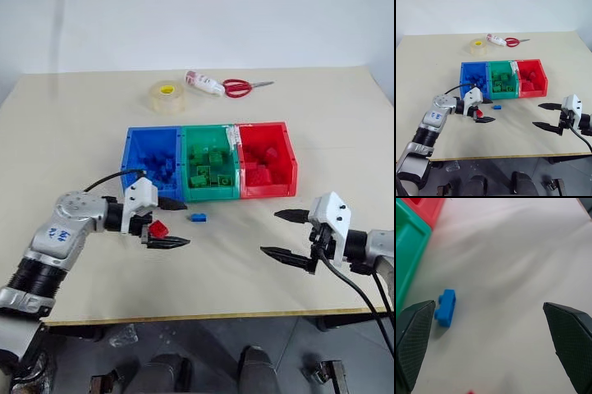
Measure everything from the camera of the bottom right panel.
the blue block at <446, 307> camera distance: 14.6 cm
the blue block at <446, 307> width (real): 1.5 cm
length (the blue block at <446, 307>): 3.7 cm
